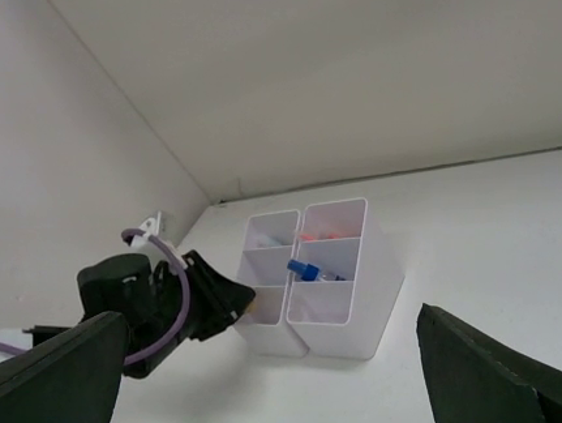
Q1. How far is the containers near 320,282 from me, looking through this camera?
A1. 62.2 centimeters

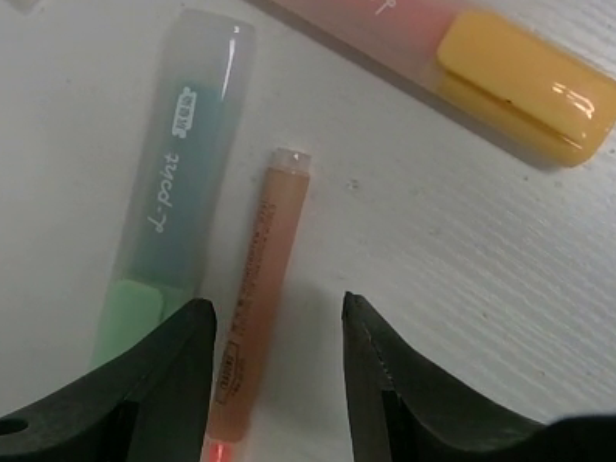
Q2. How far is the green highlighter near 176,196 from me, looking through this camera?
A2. 16.4 centimeters

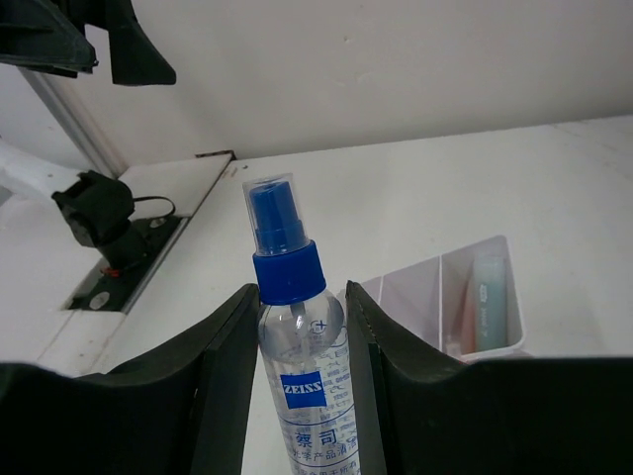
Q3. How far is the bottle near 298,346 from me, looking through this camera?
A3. 13.0 centimeters

